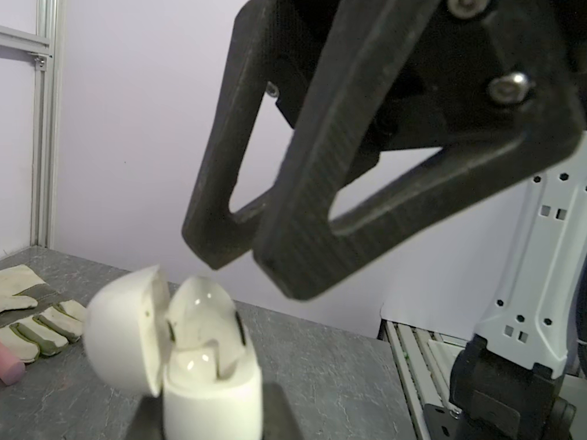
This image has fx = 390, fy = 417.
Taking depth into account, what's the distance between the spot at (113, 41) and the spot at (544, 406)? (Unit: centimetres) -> My estimate is 79.2 cm.
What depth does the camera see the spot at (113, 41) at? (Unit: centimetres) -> The spot at (113, 41) sits about 70.0 cm away.
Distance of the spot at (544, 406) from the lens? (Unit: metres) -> The camera is 0.384 m from the spot at (544, 406).
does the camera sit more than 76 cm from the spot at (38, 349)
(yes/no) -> no
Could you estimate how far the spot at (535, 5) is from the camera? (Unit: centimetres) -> About 8.1 cm from the camera.
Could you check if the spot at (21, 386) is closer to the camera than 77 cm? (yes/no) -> yes
